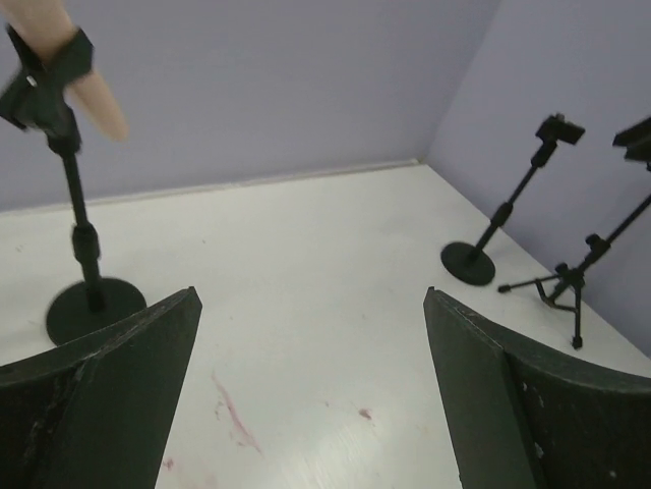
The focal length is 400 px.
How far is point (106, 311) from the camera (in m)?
0.481
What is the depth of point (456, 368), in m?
0.114
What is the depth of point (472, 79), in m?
0.933
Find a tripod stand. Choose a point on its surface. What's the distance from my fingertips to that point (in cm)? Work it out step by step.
Where the fingertips would meet: pixel (311, 299), depth ≈ 14.9 cm
Tripod stand: pixel (466, 260), depth ≈ 76.0 cm
Forward = object depth − fingertip depth = 76.0 − 14.9 = 61.1 cm
Right of the fingertips ≈ 27.0 cm
Down from the fingertips ≈ 0.2 cm
Total distance = √(forward² + right² + down²) = √(61.1² + 27.0² + 0.2²) = 66.8 cm
